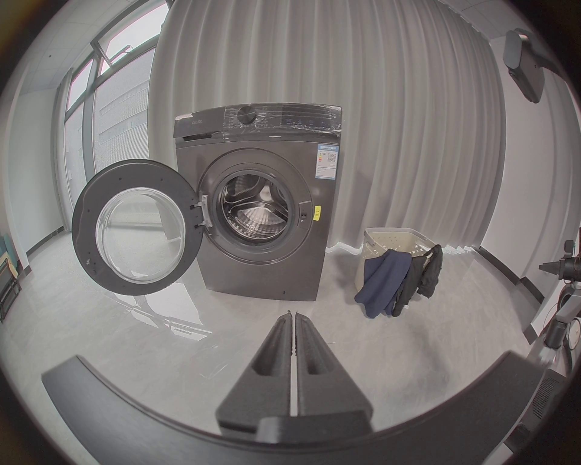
If you measured straight from point x=336, y=239 to point x=390, y=298 with a ruler, what would you get in cm?

70.1 cm

Where along the depth axis is point x=390, y=298, counting from the camera in cm?

59.7 cm

How much distance separates the camera from point x=277, y=295 in cm?

74.9 cm

Estimate the real-world distance between point x=277, y=295 and point x=201, y=120. (Unit: cm)

80.7 cm

So how far away from us is point x=196, y=206 in this picture in cm?

53.3 cm

Point x=236, y=143 is how far from point x=196, y=206 in cm?

27.0 cm

Which is farther away in this picture, point x=336, y=239 or point x=236, y=143?

Point x=336, y=239

From the camera's point of view, is point x=201, y=120 more than 70 cm away?

No

